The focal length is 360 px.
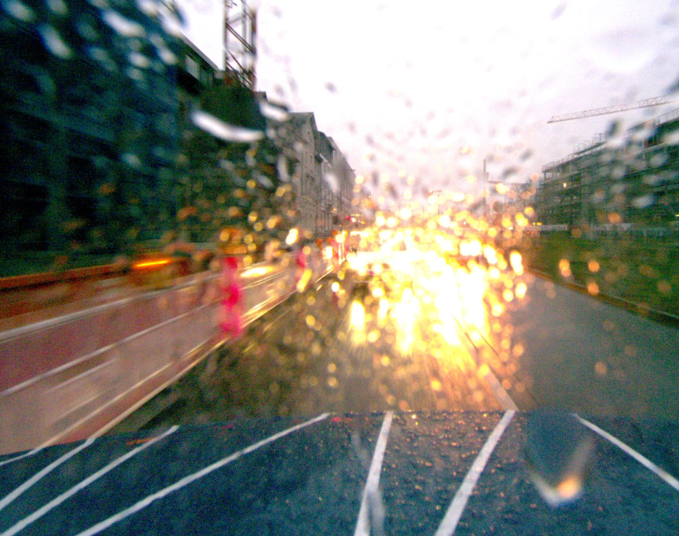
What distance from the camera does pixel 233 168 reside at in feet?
33.0

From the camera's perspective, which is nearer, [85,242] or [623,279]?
[623,279]

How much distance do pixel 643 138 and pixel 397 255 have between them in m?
80.8

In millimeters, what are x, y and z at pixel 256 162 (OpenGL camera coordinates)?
(-2275, 2982, -10240)

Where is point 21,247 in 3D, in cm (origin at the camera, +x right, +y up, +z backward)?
(-806, 62, -1053)

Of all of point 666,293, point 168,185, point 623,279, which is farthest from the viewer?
point 168,185

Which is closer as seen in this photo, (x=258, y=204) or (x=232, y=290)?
(x=232, y=290)

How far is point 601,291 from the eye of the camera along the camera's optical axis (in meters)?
7.48

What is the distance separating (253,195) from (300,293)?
342cm

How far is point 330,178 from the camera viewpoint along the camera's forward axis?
5559 centimetres

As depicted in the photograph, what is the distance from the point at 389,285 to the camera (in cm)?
940

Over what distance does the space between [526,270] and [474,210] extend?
34653mm

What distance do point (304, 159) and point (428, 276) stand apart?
30900 millimetres

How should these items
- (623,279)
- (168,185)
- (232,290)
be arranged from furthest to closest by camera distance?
(168,185) > (623,279) > (232,290)

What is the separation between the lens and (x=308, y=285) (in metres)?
9.84

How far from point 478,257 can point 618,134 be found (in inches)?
2774

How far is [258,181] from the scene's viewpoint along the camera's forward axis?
33.9 feet

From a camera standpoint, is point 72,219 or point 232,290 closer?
point 232,290

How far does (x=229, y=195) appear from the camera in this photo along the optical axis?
33.3 ft

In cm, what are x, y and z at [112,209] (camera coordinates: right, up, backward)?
(-767, 208, -1345)

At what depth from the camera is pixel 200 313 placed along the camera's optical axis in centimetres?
453

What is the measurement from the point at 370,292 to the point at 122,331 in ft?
22.0

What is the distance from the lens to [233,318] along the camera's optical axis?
187 inches
